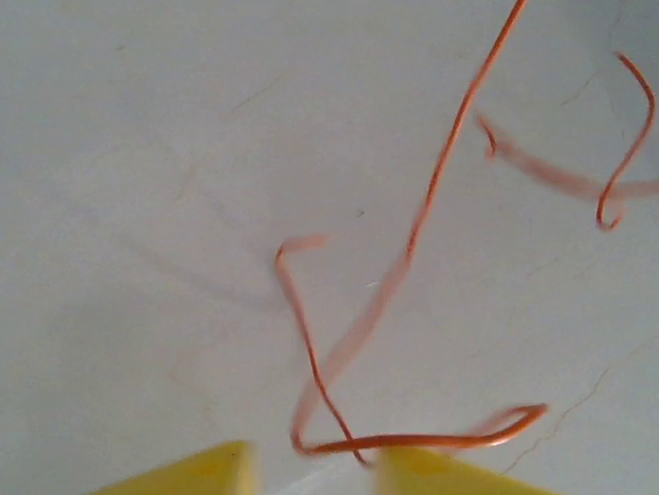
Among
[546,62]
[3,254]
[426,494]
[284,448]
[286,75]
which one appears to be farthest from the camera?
[546,62]

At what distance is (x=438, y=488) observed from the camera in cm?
7.1

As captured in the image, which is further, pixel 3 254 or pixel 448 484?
pixel 3 254

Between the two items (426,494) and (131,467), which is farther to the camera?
(131,467)

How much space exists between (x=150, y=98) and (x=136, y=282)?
68mm

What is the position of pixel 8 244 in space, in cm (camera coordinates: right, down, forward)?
(-10.5, -0.1, 16.7)

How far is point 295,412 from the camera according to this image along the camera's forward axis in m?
0.197

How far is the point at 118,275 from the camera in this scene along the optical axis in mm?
179

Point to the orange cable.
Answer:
(438, 172)

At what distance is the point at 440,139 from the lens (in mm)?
240

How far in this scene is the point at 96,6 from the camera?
0.617ft

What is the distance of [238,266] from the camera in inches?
7.71

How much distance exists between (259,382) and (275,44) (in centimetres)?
13.4

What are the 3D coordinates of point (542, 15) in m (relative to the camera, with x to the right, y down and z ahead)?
(0.108, -0.118, 0.275)

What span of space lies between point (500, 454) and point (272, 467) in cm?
10.6

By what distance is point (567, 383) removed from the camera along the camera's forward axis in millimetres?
251

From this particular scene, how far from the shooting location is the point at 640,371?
0.891 feet

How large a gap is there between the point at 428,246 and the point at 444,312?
0.030 m
